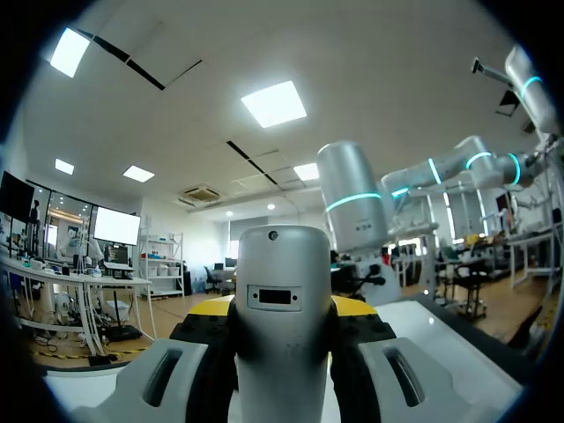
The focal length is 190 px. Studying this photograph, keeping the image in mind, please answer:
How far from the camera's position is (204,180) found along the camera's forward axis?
3.550 meters

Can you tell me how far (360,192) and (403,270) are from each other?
4.747 metres

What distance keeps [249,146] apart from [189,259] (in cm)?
390.1

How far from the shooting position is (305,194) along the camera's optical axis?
437.4 centimetres

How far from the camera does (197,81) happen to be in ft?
4.451

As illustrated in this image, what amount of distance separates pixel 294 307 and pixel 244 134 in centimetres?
263.8

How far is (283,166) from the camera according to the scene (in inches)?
131.27

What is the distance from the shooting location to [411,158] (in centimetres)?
286.1

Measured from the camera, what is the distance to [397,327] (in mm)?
374

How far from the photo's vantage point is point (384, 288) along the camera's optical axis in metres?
0.233

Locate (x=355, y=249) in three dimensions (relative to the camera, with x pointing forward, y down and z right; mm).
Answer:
(266, 48, 104)

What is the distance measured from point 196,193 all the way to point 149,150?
1.962 metres

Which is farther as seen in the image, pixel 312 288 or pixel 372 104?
pixel 372 104

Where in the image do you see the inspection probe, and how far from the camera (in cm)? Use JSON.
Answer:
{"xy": [279, 265], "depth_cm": 7.8}

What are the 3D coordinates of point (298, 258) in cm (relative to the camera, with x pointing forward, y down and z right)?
(8.0, 1.8, 0.5)

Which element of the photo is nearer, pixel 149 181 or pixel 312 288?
pixel 312 288

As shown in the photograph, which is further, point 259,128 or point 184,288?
point 184,288

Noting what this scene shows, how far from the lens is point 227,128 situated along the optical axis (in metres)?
2.176
